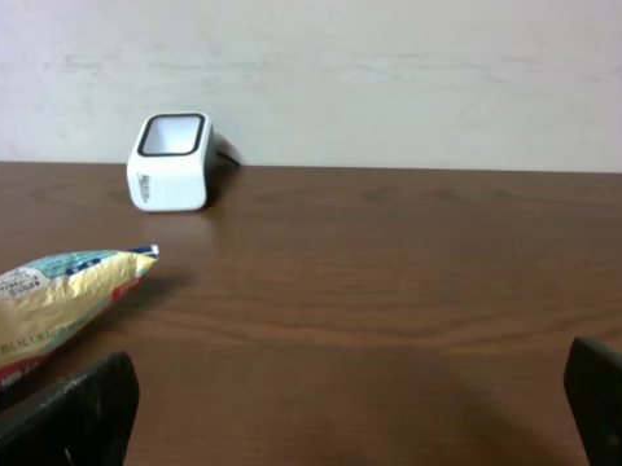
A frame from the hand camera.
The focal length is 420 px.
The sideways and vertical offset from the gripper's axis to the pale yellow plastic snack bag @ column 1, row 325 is 204 mm left and 83 mm down.
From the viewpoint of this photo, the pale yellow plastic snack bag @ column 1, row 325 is 248 mm away.
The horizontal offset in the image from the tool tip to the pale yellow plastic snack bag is 204 mm left.
